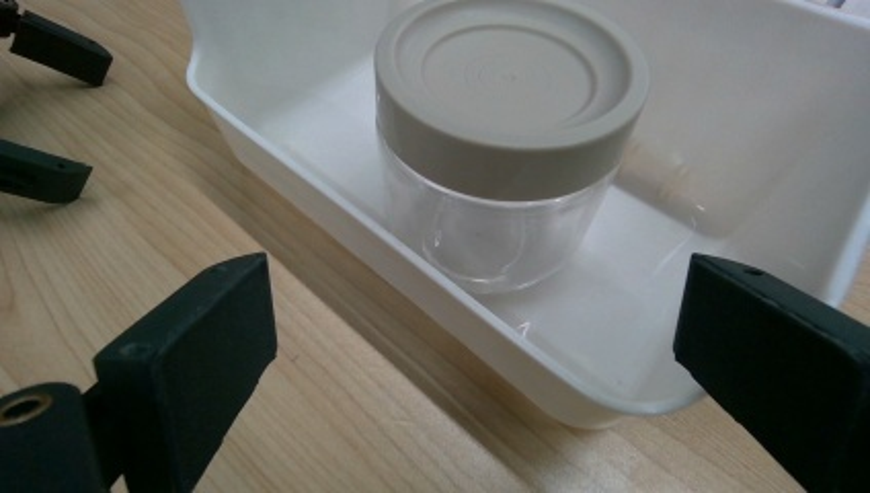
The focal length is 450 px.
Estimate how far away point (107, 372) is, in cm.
5.7
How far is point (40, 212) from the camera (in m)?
0.209
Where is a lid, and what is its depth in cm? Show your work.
Pixel: (511, 77)
Edges: (378, 100), (643, 100)
Size in the image = 643 - 378 = 265 px
Physical size: about 7.1 cm
Distance from the camera = focal length * physical size / size in the image = 450 * 7.1 / 265 = 12.1 cm
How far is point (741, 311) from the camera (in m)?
0.076
